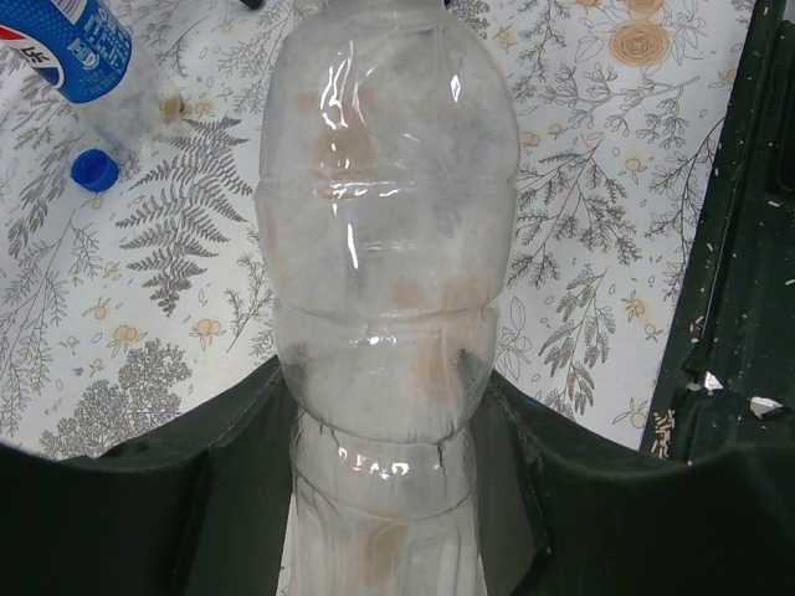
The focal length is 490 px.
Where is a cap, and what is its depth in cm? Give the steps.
Pixel: (95, 170)
Edges: (77, 159), (113, 183)
Size in pixels = sqrt((113 - 77)^2 + (183 - 159)^2) = 43 px
Actual size ≈ 3.2 cm
Depth = focal length * actual size / size in pixels = 490 * 3.2 / 43 = 36.5 cm
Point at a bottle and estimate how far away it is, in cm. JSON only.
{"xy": [76, 44], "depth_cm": 27.4}
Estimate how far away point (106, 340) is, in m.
0.33
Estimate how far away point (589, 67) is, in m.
0.34
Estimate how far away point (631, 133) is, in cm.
31.6
